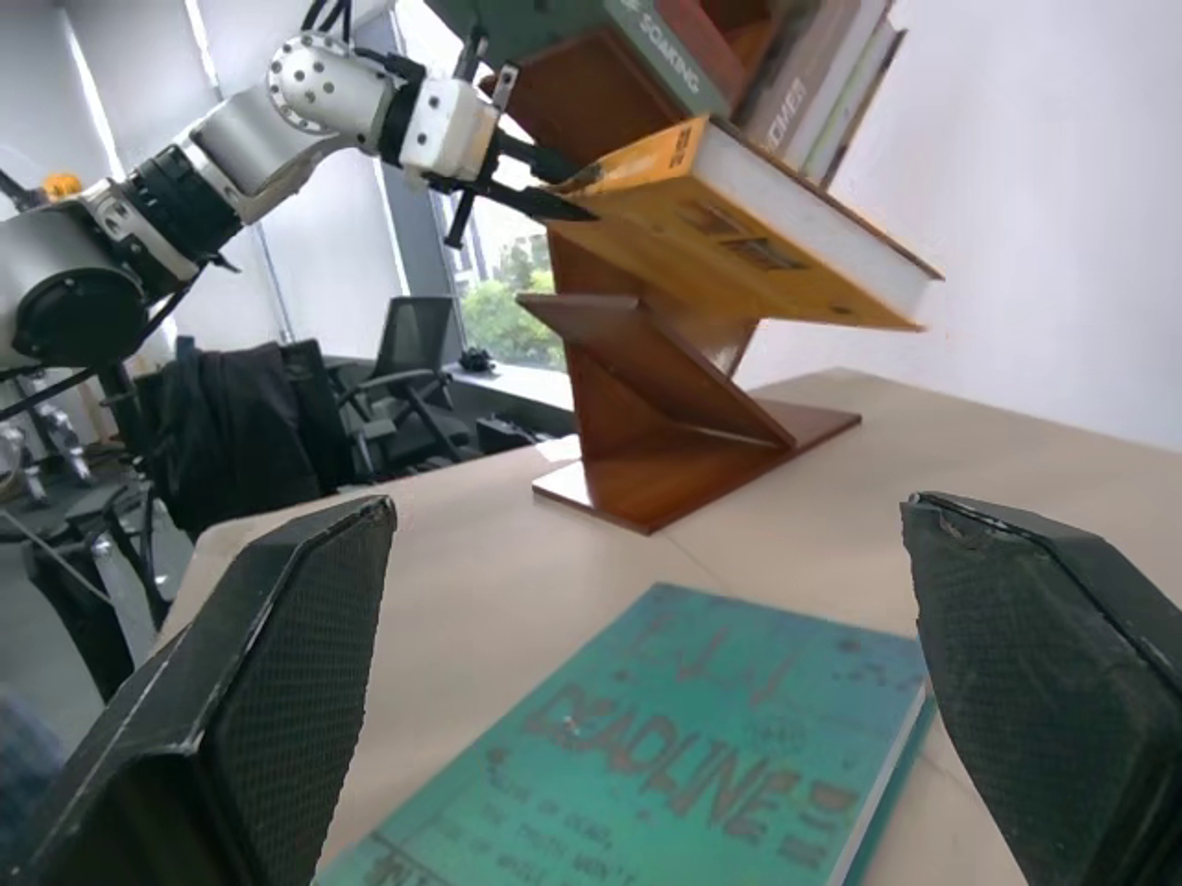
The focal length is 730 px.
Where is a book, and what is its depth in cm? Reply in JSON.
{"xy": [739, 222], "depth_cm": 39.0}
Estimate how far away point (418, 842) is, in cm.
29.1
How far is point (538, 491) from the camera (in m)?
0.67
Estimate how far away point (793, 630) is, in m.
0.38
